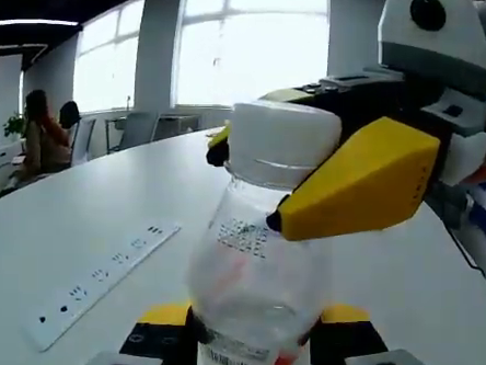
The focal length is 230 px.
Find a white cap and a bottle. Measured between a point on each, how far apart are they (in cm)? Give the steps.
White cap: pixel (280, 141), depth ≈ 5.7 cm
Bottle: pixel (258, 284), depth ≈ 7.2 cm
Gap in the image plane ≈ 4.2 cm
Depth gap = 7.2 - 5.7 = 1.5 cm
Distance = √(gap in the image plane² + depth gap²) = √(4.2² + 1.5²) = 4.5 cm
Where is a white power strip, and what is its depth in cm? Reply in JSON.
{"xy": [155, 232], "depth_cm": 35.2}
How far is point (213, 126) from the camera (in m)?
2.507
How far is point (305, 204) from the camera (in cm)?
5.2
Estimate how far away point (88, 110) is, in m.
2.976
